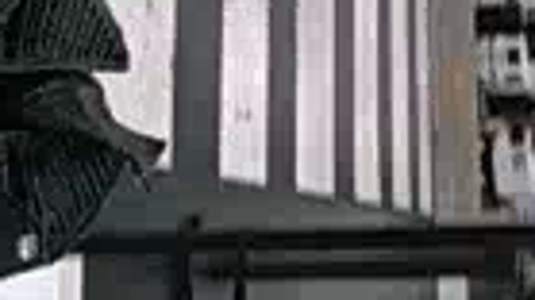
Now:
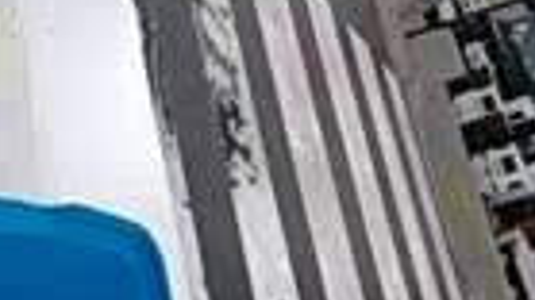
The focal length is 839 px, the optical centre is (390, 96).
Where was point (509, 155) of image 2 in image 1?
[516, 48]
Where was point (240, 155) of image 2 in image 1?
out of view
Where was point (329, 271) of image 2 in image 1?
[305, 99]
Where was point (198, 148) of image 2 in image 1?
out of view
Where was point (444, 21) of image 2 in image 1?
out of view
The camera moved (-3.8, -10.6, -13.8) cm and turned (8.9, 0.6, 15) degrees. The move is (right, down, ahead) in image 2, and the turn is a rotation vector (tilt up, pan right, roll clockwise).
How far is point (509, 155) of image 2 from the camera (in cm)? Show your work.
In image 1: (516, 48)
Lens distortion: small
With the camera's turn undone = (516, 48) rotated by (-8.9, -0.6, -15) degrees = (507, 147)
Disparity in y = 147 - 155 = -8 px, too small to triangulate
Depth ≈ 955.9 cm
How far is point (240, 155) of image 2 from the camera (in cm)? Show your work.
In image 1: out of view, so can't triangulate
Depth ≈ 293.1 cm
